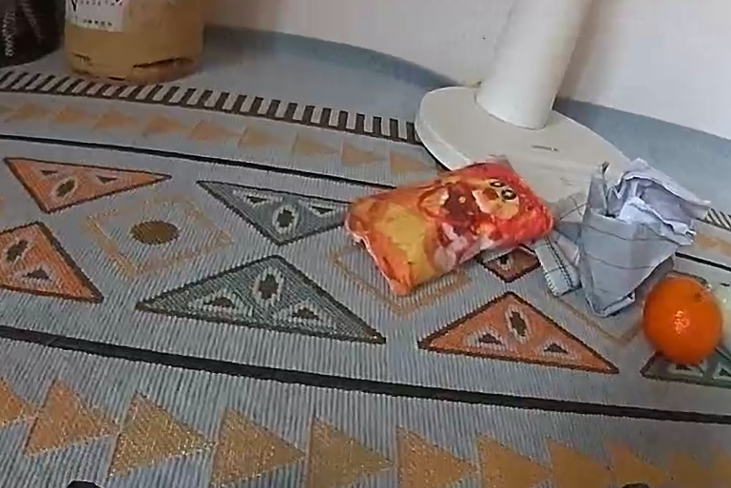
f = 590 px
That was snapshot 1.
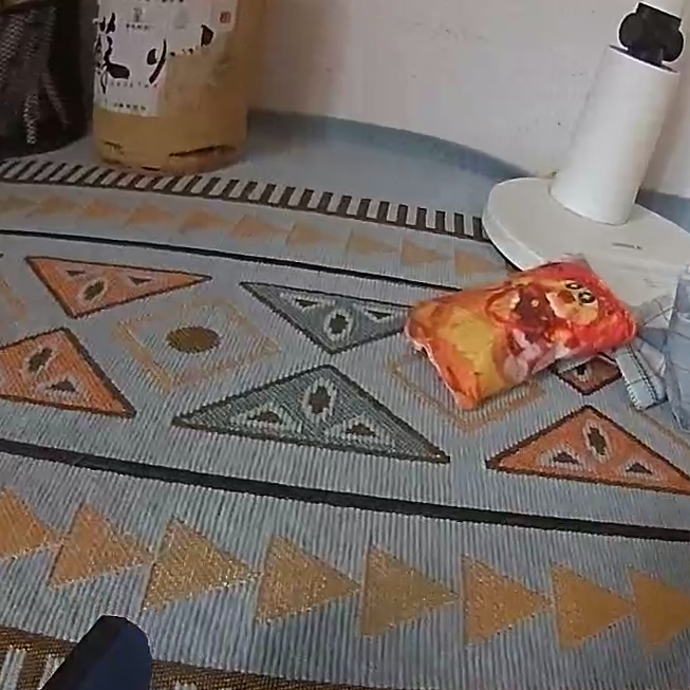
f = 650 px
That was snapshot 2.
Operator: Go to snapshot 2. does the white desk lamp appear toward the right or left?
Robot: Right
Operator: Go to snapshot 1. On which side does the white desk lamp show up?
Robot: Right
